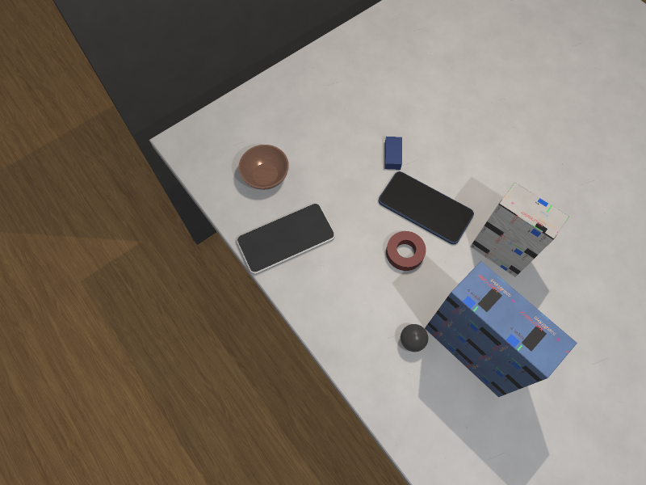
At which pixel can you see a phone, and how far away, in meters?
(426, 207), 0.925 meters

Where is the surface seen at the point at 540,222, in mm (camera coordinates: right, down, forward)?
(304, -28, 744)

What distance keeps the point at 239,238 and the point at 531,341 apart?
0.488 meters

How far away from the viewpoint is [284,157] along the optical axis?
3.078 ft

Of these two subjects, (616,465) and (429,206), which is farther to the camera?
(429,206)

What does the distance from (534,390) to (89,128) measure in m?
1.681

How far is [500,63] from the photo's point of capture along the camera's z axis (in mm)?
1055

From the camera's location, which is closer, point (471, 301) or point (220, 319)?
point (471, 301)

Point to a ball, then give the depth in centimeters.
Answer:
(414, 338), 80.4 centimeters

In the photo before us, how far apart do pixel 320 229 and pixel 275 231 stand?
76 mm

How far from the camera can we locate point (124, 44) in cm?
94.6

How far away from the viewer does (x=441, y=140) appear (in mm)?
987

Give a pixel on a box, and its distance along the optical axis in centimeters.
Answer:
(518, 229), 77.3 centimeters

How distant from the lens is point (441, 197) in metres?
0.932

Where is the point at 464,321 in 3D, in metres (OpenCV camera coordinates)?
(0.187, 0.104, 0.704)

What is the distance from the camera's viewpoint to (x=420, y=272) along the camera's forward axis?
2.915ft

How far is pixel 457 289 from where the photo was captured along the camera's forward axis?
2.206 feet

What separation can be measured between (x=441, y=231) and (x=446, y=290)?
0.102 meters

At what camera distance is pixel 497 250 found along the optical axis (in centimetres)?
85.8

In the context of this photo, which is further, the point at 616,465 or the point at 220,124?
the point at 220,124
